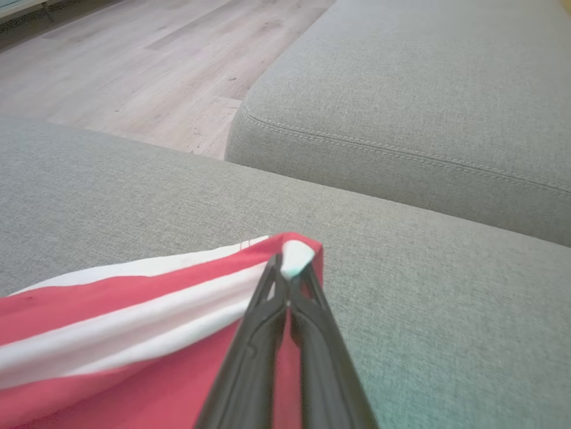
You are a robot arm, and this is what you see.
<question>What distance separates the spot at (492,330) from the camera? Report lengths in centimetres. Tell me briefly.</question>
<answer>The z-distance from the camera to the spot at (492,330) is 14.3 centimetres.</answer>
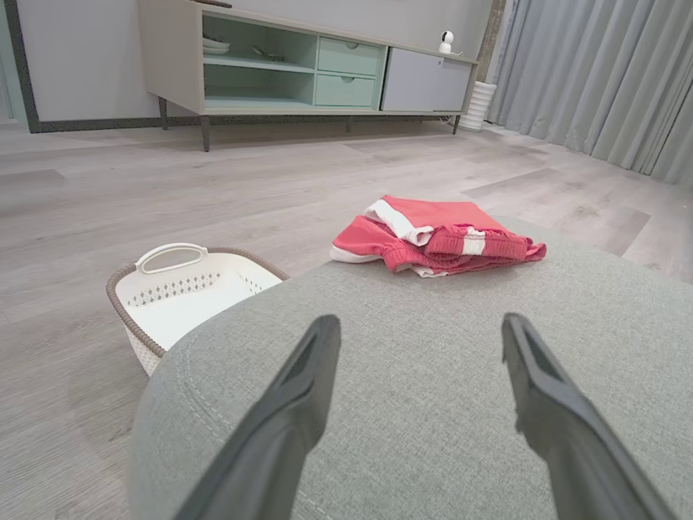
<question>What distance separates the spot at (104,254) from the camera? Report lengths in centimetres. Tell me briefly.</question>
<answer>The z-distance from the camera to the spot at (104,254) is 103.0 centimetres.</answer>
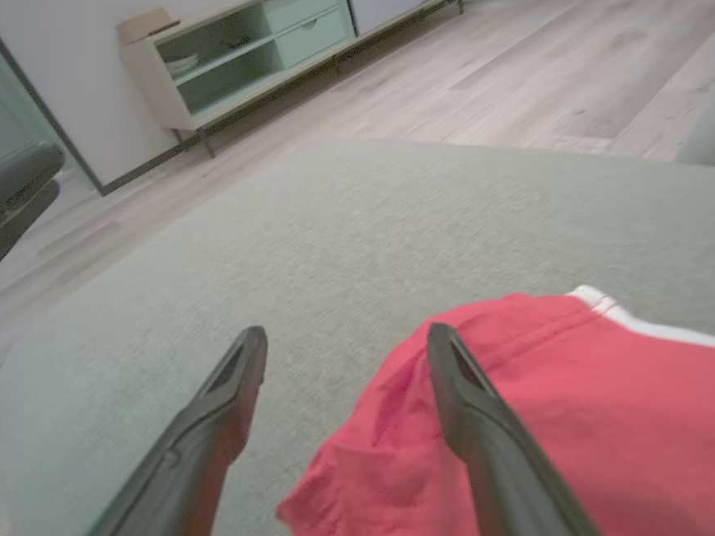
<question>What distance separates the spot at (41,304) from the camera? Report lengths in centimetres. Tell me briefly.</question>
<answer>The z-distance from the camera to the spot at (41,304) is 128.3 centimetres.</answer>
